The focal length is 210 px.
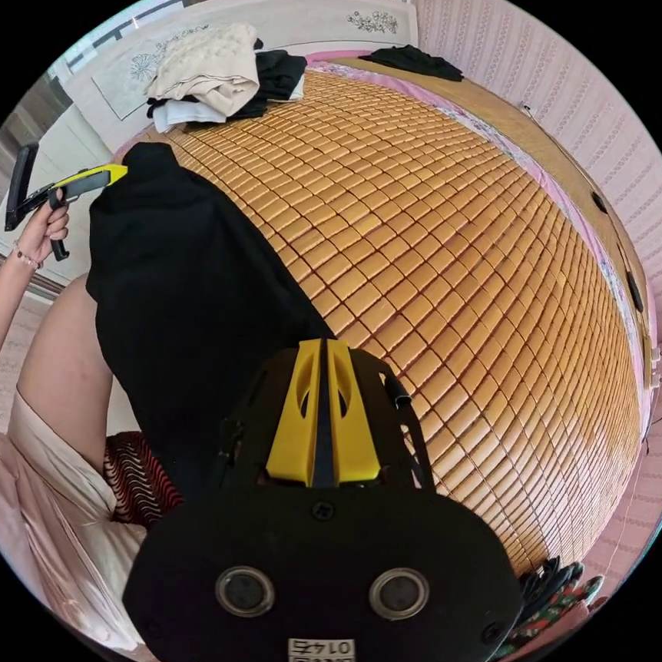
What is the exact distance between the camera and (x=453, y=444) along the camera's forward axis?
0.518 feet

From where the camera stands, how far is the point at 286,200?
0.22 meters

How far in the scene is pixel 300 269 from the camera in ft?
0.64

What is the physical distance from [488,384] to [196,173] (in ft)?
1.52

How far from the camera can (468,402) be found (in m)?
0.17

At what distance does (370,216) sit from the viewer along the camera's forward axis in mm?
215

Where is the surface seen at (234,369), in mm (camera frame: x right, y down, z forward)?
(-82, 32, 169)

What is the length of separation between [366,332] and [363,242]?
0.09m

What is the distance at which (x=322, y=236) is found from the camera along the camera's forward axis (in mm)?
205

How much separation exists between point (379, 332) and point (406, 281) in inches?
2.31

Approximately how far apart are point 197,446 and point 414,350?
0.696ft

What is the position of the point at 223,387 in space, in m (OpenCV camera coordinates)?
(-0.091, 0.047, 0.165)

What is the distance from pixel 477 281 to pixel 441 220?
0.270 ft

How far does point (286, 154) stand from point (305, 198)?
10.4cm

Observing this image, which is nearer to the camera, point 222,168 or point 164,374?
point 164,374

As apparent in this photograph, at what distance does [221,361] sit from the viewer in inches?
6.70

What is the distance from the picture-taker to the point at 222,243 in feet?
0.65

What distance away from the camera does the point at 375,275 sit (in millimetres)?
198

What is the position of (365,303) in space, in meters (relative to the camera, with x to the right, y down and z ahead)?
(0.030, -0.024, 0.189)

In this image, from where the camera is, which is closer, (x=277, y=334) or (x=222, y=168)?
(x=277, y=334)

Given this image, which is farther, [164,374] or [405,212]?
[405,212]
